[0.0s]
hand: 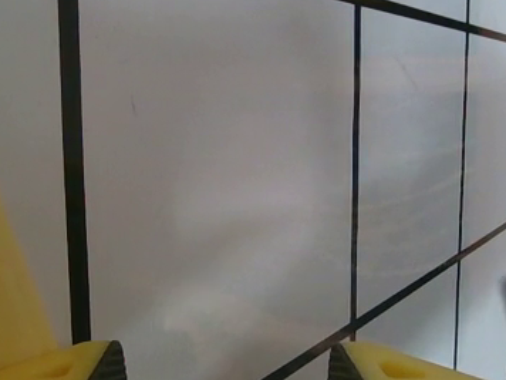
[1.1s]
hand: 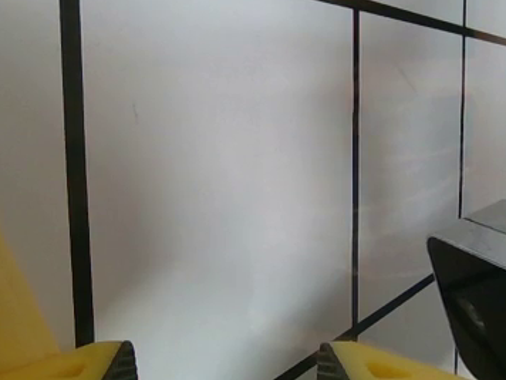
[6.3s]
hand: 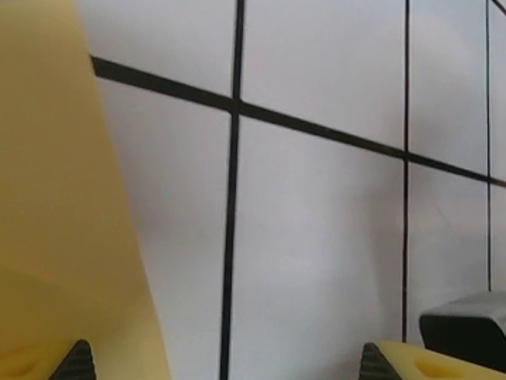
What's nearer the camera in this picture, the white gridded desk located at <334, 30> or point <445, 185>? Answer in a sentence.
In the depth comparison of the white gridded desk located at <334, 30> and point <445, 185>, the closer one is the white gridded desk located at <334, 30>.
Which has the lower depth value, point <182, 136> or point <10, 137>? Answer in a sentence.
Weighing point <182, 136> against point <10, 137> for camera distance, the nearer is point <10, 137>.
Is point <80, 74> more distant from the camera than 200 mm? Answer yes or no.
No.
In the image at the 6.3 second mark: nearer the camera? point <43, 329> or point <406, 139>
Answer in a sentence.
Looking at point <43, 329> and point <406, 139>, the camera sits closer to point <43, 329>.
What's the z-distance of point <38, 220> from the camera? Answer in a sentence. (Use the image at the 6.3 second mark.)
The distance between the lens and point <38, 220> is 96 mm.
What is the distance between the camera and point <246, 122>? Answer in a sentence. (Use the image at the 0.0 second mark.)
Point <246, 122> is at a depth of 128 mm.
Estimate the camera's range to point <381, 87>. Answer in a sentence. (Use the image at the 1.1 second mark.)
Point <381, 87> sits 183 mm from the camera.
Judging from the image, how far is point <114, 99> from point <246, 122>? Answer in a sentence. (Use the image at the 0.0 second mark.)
The vector from point <114, 99> to point <246, 122> has a length of 38 mm.
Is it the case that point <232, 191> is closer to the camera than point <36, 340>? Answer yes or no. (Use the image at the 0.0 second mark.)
No.
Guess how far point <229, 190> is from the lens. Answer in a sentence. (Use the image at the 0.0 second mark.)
Point <229, 190> sits 126 mm from the camera.
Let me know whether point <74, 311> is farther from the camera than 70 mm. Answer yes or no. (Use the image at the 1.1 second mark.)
Yes.
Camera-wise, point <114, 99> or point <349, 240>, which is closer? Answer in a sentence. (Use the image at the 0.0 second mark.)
Of point <349, 240> and point <114, 99>, the one nearer the lens is point <114, 99>.
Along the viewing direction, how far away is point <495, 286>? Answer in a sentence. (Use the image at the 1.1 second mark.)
Along the camera's viewing axis, point <495, 286> is 123 mm out.
